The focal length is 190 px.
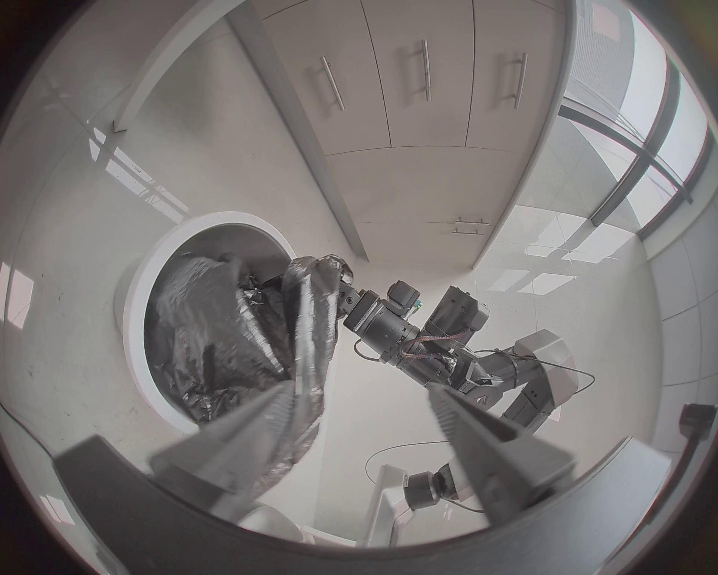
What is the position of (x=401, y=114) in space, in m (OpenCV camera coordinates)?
(0.115, -0.464, 0.402)

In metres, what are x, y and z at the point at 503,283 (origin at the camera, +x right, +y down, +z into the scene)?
(0.888, -0.028, 1.020)

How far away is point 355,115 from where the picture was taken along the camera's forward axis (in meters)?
0.425

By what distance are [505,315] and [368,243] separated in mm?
904

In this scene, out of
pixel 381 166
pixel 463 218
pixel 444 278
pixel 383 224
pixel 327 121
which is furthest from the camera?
pixel 444 278

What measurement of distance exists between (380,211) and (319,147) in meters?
0.360

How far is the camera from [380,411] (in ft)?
2.964

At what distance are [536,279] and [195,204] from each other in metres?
1.613

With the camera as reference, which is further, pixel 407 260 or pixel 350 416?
pixel 407 260

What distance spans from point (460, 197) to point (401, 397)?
0.957 m

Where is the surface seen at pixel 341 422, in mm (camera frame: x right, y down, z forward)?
(-91, 727, 923)

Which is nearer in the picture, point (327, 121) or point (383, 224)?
point (327, 121)

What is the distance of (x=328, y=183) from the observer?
76.0cm

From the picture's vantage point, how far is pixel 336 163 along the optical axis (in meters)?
0.597

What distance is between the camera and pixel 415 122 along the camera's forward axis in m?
0.416

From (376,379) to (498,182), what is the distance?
1030mm

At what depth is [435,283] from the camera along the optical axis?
113.1 cm

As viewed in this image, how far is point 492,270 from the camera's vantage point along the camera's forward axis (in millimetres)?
1067

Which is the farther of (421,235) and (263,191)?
(421,235)

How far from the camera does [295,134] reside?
0.550m

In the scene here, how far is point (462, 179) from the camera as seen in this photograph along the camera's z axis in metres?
0.557

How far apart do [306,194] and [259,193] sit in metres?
0.261

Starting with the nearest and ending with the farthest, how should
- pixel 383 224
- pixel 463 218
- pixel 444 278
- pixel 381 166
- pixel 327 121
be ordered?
pixel 327 121 → pixel 381 166 → pixel 463 218 → pixel 383 224 → pixel 444 278
